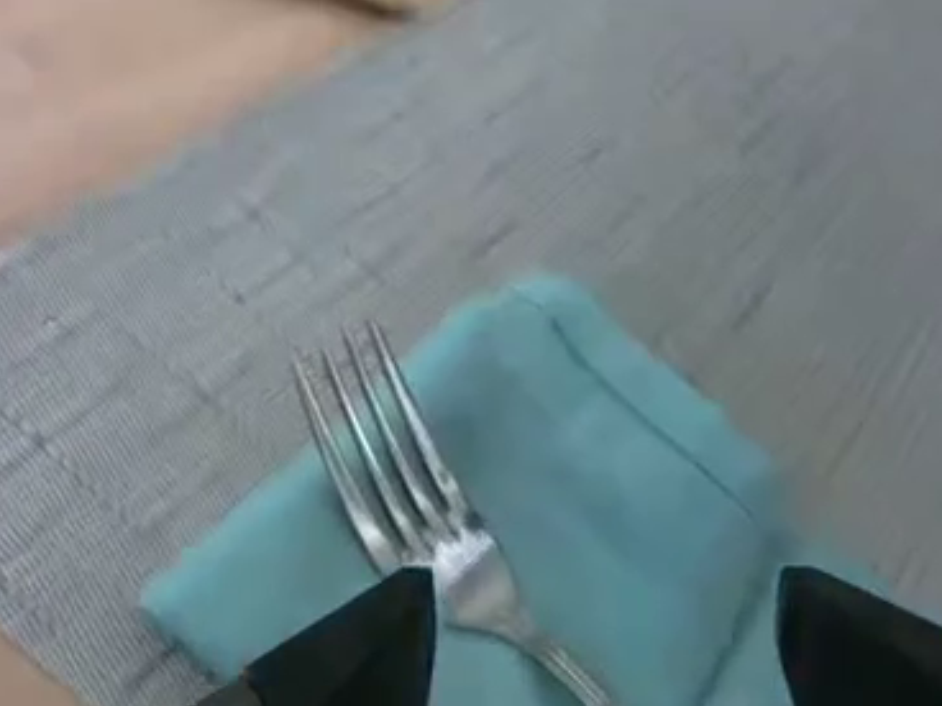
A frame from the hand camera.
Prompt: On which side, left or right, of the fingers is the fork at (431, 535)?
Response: Left

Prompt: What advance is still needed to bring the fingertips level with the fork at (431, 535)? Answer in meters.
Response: Approximately 0.074 meters

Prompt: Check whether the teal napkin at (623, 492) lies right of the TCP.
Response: Yes

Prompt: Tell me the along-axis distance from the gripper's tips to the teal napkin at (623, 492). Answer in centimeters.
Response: Approximately 10.0 centimeters

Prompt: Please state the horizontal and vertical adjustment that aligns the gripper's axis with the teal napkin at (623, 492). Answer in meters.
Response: 0.013 meters to the right; 0.025 meters down

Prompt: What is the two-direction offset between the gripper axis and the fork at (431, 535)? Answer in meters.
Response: 0.033 meters to the left; 0.025 meters down

